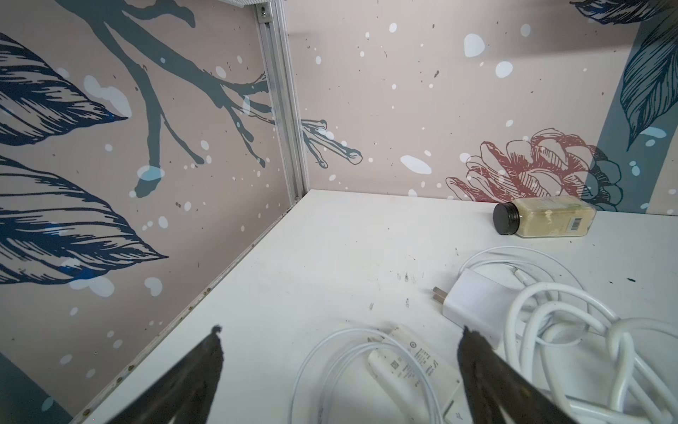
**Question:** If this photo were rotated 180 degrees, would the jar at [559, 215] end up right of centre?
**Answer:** no

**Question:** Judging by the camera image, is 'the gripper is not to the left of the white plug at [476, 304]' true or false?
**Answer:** false

